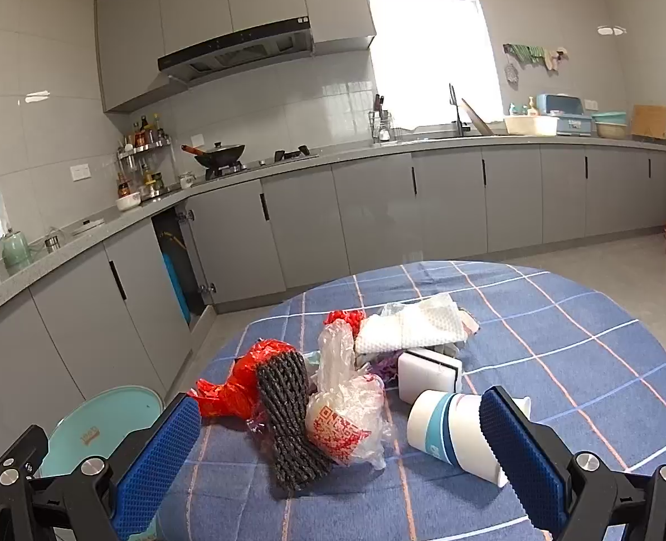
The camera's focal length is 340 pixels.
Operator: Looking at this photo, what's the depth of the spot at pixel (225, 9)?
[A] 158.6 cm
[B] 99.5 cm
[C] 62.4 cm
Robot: A
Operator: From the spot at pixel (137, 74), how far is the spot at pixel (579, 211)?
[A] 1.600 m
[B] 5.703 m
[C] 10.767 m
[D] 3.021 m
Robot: D
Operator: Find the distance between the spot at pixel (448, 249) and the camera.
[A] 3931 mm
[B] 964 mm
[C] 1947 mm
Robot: C
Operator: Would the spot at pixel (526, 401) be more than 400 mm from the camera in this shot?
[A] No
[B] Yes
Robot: A
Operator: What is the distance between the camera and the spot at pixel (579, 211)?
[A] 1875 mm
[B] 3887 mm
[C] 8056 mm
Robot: A
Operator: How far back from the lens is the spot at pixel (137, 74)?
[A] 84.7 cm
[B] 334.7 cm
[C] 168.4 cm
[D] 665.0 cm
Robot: C
